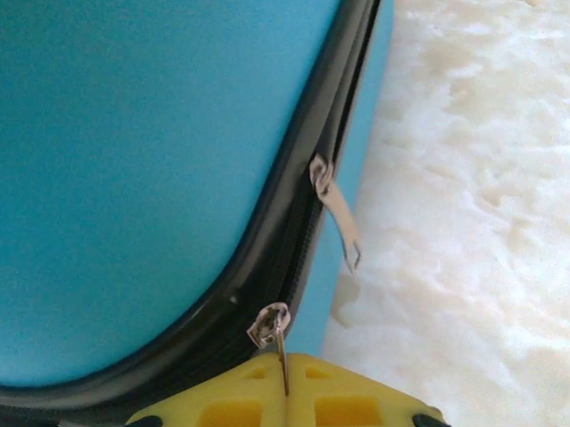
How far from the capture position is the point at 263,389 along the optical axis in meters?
0.071

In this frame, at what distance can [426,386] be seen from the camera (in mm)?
173

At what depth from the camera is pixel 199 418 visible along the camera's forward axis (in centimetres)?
6.4

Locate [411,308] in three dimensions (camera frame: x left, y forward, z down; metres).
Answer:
(-0.064, 0.196, 0.048)

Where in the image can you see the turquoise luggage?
(134, 162)

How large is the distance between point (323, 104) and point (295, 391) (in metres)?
0.084

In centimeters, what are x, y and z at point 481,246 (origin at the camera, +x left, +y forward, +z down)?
(-10.5, 20.8, 1.8)

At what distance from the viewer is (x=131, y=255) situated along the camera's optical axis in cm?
7.9

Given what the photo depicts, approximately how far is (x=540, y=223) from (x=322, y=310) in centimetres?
13.0

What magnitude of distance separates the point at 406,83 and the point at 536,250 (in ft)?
0.529

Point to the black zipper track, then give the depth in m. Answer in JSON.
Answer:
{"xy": [297, 232], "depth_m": 0.112}

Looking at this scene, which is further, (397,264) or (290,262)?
(397,264)

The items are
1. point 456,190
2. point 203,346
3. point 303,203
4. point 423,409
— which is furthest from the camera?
point 456,190

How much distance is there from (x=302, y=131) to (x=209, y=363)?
2.64 inches

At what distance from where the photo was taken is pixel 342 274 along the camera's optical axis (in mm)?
216

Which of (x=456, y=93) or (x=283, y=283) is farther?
(x=456, y=93)

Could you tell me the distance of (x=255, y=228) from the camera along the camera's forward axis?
0.099 meters

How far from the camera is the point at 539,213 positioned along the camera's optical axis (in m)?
0.213

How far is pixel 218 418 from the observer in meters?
0.069

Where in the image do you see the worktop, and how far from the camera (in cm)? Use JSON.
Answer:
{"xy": [482, 212], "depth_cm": 22.1}
